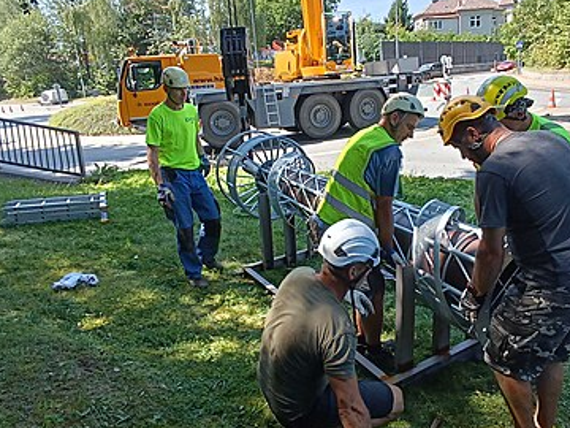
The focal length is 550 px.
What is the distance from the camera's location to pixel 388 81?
14163 mm

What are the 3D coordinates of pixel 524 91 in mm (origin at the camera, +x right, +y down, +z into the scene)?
(1334, -682, 2971)

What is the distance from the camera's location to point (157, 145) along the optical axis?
14.8ft

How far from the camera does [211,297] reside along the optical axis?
4.55 meters

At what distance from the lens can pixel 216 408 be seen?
309 cm

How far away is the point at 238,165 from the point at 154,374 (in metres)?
1.99

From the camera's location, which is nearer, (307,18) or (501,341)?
(501,341)

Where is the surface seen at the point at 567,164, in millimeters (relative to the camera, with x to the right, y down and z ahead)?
(1136, -201, 2144)

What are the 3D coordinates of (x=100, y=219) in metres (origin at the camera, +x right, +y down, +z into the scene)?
(-2.27, 0.07, 6.93)

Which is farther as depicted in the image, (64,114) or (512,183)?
(64,114)

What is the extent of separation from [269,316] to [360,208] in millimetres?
951

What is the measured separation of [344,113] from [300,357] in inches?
486

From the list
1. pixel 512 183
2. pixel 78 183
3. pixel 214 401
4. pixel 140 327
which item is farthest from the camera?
pixel 78 183

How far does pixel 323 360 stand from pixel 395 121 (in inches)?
56.5

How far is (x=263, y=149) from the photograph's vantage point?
4954 mm

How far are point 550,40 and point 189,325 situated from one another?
1342 inches

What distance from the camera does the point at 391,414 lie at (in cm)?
250

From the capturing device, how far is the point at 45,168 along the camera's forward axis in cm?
990

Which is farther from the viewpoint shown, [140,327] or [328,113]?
[328,113]

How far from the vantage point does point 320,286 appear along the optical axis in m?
2.24

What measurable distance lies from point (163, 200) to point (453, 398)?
2674 mm

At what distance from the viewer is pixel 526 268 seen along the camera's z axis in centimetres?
225

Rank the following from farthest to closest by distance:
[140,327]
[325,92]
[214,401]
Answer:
[325,92] > [140,327] > [214,401]
